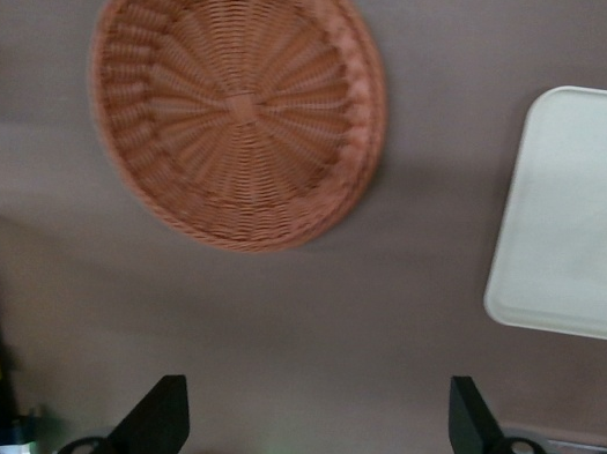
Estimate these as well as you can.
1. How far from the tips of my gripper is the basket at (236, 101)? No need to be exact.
38 centimeters.
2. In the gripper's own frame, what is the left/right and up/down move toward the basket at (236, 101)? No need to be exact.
Left 11 centimeters and up 14 centimeters.
